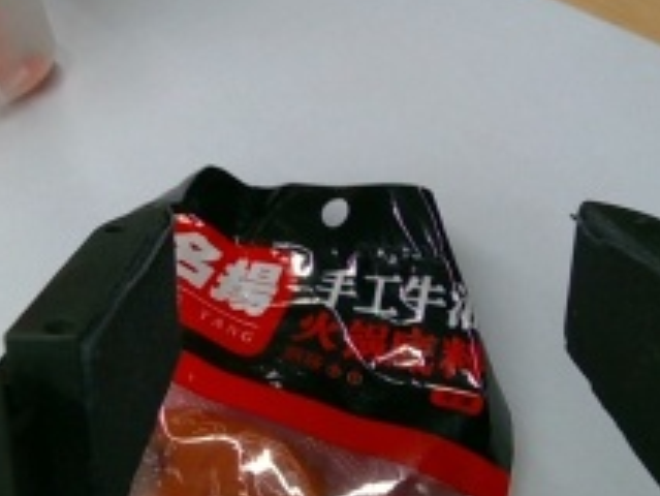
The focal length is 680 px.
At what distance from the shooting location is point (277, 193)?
187 mm

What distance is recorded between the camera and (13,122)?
244 mm

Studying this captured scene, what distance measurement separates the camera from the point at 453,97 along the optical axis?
0.748 ft

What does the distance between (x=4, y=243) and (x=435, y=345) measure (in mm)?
141

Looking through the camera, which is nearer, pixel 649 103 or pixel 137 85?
pixel 649 103

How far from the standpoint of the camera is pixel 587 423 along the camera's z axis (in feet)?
0.524

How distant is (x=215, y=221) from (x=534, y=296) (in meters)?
0.088

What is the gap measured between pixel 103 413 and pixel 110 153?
173 millimetres

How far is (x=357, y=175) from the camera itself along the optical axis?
0.696ft

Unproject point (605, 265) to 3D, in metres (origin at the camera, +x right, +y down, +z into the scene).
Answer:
(0.037, 0.002, 0.091)

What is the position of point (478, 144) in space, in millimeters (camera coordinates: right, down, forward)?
(47, -33, 214)

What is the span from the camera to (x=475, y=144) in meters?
0.214

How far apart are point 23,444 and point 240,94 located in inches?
7.50

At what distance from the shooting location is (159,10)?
278 millimetres

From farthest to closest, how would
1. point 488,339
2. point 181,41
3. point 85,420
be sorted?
point 181,41, point 488,339, point 85,420

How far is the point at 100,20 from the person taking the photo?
278 mm

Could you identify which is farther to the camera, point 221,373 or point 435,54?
point 435,54

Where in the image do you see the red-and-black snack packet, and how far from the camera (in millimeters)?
(330, 345), 158 millimeters
